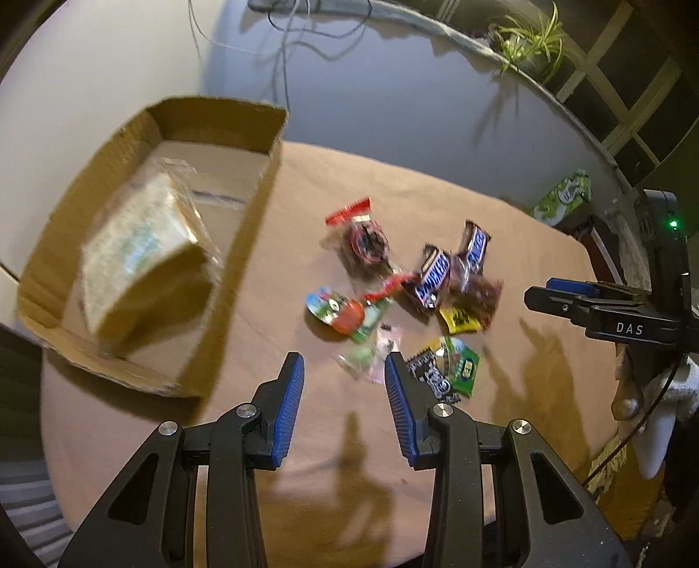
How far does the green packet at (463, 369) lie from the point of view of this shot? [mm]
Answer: 211
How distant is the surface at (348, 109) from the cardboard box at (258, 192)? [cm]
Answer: 56.4
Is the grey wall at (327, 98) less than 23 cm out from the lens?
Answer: No.
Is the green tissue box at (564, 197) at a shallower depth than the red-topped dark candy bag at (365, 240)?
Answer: No.
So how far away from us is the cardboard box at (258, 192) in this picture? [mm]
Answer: 177
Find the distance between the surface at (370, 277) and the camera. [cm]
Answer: 23.0
